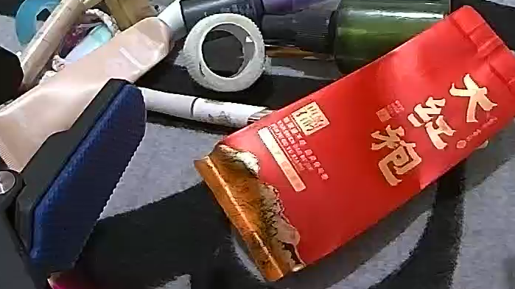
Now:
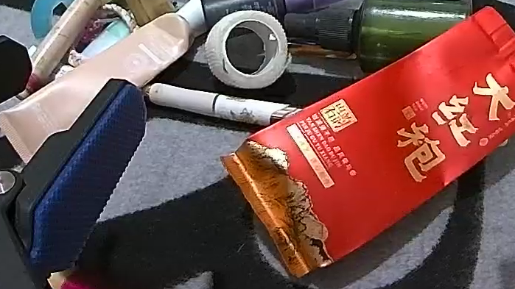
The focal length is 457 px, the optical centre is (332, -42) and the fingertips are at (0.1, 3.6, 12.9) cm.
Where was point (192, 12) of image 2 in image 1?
[172, 15]
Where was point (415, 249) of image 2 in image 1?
[393, 253]
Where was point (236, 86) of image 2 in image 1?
[215, 89]
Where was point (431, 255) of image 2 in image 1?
[409, 259]
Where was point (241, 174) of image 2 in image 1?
[214, 178]
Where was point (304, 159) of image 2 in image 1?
[275, 162]
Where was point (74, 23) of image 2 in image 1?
[58, 29]
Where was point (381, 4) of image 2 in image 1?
[358, 5]
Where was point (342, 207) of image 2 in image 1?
[314, 211]
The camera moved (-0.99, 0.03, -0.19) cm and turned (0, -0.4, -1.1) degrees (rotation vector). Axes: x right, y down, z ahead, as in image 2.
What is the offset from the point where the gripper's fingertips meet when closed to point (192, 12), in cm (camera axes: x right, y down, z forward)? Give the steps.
In image 1: (172, 15)
Lens distortion: too large to triangulate
Estimated depth ≈ 24.9 cm
Right of the camera ≈ -7.9 cm
Down from the camera ≈ 3.1 cm
From the fingertips = (right, down, depth) - fingertips = (-7.9, 3.1, 24.9) - (0.1, 3.6, 12.9) = (-8.0, -0.5, 12.0) cm
Between the fingers? no
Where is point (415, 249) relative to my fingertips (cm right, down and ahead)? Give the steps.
In image 1: (393, 253)
Lens distortion: too large to triangulate
Estimated depth ≈ 14.6 cm
Right of the camera ≈ 3.2 cm
Down from the camera ≈ 11.1 cm
From the fingertips = (right, down, depth) - fingertips = (3.2, 11.1, 14.6) - (0.1, 3.6, 12.9) = (3.1, 7.5, 1.7) cm
Between the fingers? no
